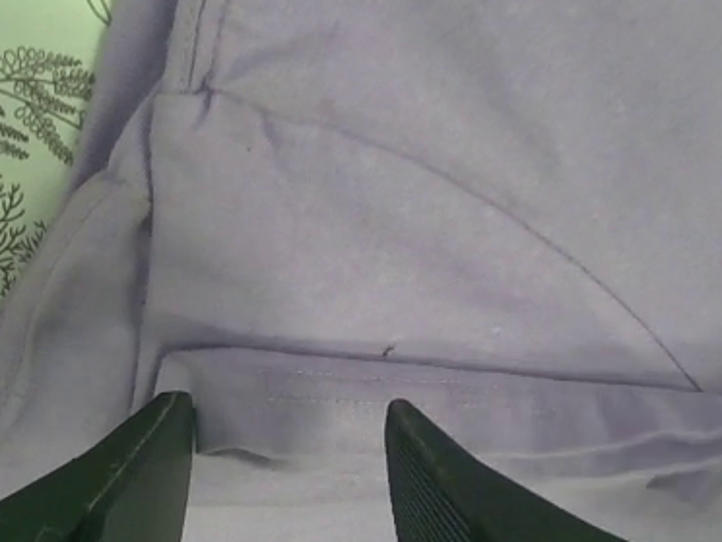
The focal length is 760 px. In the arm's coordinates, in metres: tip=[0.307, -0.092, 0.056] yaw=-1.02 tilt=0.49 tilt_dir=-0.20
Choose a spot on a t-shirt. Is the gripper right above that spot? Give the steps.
T-shirt: pixel (460, 140)
Going straight down, the gripper lands at: (236, 334)
Error right in the picture ≈ 0.052 m
Error up in the picture ≈ 0.041 m
Picture right, in the arm's axes = (cos(yaw), sin(yaw)) = (cos(-1.02), sin(-1.02)) = (0.523, -0.852)
Picture up, in the arm's axes = (-sin(yaw), cos(yaw)) = (0.852, 0.523)
Move = error right × picture right + error up × picture up = 0.052 × (0.523, -0.852) + 0.041 × (0.852, 0.523) = (0.062, -0.023) m
Goal = tip + move = (0.307, -0.092) + (0.062, -0.023) = (0.369, -0.115) m
Length of the move = √(0.062² + (-0.023)²) = 0.066 m
Lined up (within 0.02 m)? 0.066 ≥ 0.02, so no
